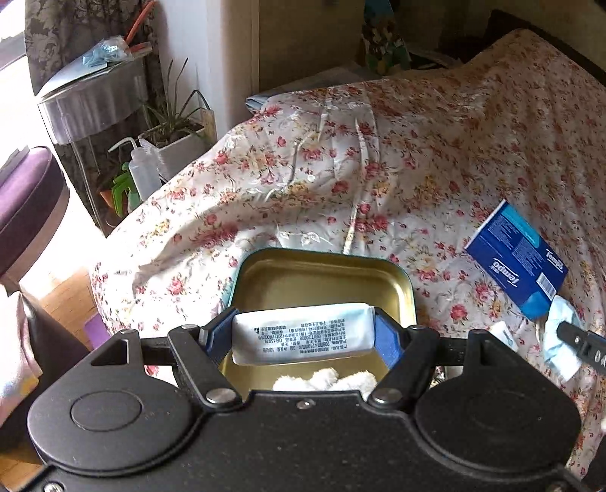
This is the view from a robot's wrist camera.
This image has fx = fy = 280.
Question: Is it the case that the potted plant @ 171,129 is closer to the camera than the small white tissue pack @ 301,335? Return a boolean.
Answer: false

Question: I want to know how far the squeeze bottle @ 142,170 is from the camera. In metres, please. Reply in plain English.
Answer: The distance between the lens and the squeeze bottle @ 142,170 is 0.510 metres.

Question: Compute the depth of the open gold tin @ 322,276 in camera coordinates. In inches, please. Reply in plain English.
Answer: The camera sees the open gold tin @ 322,276 at a depth of 13.4 inches.

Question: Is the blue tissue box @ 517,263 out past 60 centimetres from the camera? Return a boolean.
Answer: false

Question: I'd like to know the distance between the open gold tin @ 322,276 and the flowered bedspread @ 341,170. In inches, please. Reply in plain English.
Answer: The 3D distance between the open gold tin @ 322,276 and the flowered bedspread @ 341,170 comes to 5.7 inches.

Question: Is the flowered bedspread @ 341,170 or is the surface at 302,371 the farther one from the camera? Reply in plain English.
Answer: Seen from the camera, of the flowered bedspread @ 341,170 and the surface at 302,371 the further one is the flowered bedspread @ 341,170.

